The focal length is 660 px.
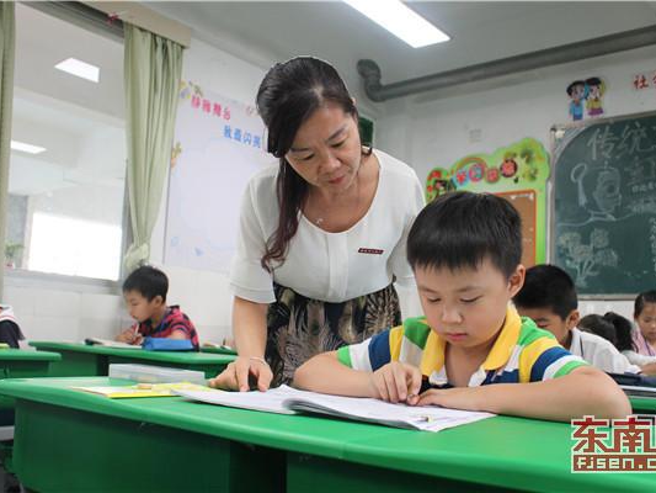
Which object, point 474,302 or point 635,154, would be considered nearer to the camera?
point 474,302

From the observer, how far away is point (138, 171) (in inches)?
161

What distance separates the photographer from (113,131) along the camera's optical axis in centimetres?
418

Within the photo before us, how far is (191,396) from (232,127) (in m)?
3.97

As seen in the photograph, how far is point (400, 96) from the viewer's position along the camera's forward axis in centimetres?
561

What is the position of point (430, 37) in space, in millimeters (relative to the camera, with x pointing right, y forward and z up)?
(706, 4535, 1441)

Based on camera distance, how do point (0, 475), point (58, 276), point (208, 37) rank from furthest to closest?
1. point (208, 37)
2. point (58, 276)
3. point (0, 475)

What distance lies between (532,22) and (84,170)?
346cm

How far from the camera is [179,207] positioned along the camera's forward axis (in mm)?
4325

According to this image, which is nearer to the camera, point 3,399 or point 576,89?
point 3,399

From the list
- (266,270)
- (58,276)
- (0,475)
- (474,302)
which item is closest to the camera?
(474,302)

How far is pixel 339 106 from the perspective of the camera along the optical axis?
4.14 feet

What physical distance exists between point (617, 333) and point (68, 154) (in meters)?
3.22

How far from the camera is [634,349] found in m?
3.44

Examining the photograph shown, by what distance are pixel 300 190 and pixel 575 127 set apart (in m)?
3.96

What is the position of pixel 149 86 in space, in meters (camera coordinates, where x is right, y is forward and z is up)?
(-1.12, 4.18, 1.00)

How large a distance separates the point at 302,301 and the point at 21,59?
3093mm

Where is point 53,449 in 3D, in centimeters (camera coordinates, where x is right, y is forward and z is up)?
(-41, 100, -31)

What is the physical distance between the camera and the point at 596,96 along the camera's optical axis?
188 inches

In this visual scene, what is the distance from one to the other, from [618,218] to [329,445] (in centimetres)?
444

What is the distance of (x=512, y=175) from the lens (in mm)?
5097

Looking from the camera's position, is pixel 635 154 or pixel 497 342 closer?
pixel 497 342

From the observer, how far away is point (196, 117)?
4471mm
